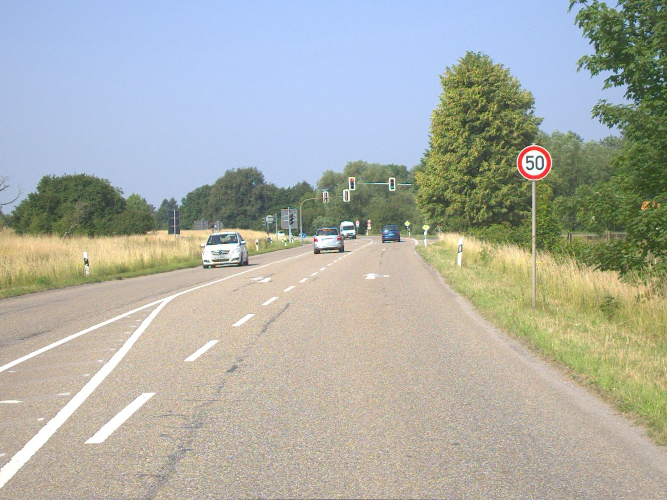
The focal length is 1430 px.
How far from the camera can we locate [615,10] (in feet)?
78.0

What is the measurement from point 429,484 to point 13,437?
11.5 ft

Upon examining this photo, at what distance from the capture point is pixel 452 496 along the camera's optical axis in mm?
8218

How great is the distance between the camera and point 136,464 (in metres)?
9.27

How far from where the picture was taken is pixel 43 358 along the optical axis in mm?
16739

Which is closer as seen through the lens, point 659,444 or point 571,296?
point 659,444

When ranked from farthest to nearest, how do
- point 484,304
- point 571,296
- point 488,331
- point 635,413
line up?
point 571,296, point 484,304, point 488,331, point 635,413

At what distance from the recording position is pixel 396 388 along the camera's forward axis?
13.6m

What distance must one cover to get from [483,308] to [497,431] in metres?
15.5

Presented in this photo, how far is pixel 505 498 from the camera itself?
320 inches

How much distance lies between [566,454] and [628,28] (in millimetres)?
15073

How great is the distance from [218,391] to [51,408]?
1807 mm

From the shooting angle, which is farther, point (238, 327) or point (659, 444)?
point (238, 327)

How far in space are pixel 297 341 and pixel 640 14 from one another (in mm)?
9534

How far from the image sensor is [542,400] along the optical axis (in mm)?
12614

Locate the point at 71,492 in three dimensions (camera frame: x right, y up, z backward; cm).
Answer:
(-152, -140, -829)

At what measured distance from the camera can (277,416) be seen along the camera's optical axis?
1156cm

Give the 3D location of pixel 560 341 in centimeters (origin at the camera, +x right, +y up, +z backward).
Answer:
(272, -109, -1710)

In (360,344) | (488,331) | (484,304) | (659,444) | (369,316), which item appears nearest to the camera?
(659,444)

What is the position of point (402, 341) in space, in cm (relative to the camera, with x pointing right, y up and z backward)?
(92, -121, -1901)

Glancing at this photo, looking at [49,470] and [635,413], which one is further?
[635,413]

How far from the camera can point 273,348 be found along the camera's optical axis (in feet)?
59.5

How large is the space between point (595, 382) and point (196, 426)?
4.58 meters
